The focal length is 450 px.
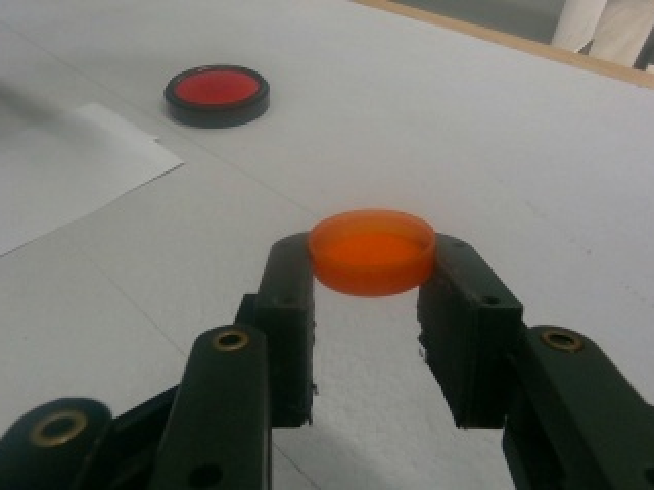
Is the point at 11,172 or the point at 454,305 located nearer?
the point at 454,305

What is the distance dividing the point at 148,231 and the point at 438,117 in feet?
0.656

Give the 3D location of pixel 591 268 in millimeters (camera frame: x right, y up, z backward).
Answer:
(121, -11, -202)

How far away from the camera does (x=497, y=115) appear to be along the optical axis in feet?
1.001

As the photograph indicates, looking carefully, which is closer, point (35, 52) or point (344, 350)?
point (344, 350)

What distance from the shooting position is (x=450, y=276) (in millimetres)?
80

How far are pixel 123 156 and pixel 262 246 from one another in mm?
113

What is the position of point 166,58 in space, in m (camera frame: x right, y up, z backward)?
(-0.129, 0.151, -0.357)

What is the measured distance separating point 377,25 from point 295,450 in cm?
40.5

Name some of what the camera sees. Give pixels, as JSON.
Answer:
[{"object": "flat orange cap", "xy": [370, 250]}]

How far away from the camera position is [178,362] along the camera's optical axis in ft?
0.531

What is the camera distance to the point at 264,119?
0.291 meters

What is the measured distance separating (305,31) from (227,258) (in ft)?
0.965

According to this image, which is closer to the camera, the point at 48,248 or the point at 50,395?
the point at 50,395

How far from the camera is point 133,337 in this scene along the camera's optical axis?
0.554ft

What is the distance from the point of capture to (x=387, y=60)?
1.206ft

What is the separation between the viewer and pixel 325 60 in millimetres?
364

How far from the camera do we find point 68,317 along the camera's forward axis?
17.5 cm
